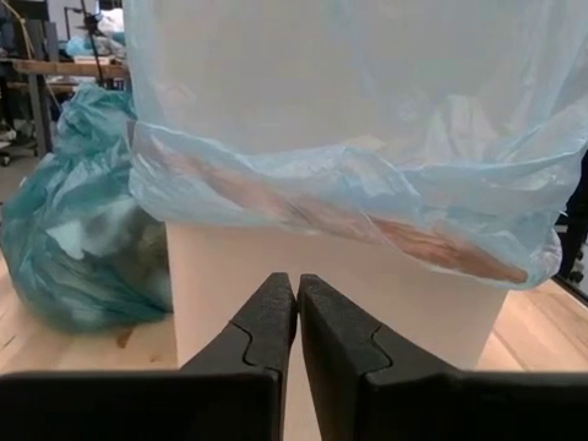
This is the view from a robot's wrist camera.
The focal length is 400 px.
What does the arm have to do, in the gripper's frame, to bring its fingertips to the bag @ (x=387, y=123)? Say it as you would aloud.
four centimetres right / four centimetres up / seven centimetres forward
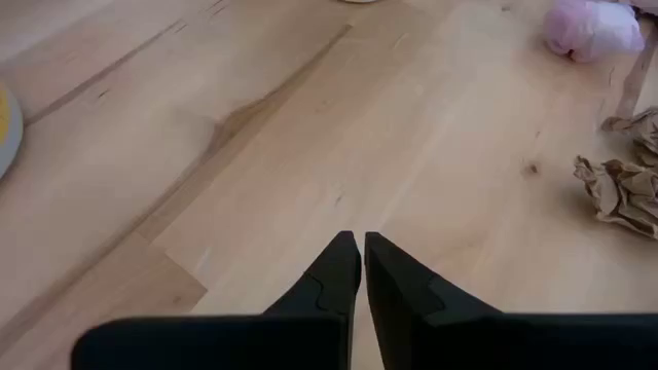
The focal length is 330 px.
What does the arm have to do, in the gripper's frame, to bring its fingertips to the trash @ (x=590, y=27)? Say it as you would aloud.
fifteen centimetres right / eight centimetres up / thirteen centimetres forward
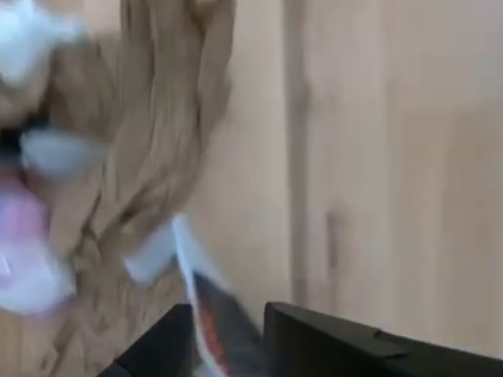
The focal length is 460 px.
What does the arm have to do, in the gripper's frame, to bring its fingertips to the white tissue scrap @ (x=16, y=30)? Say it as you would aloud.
eight centimetres left / seven centimetres up / eleven centimetres forward
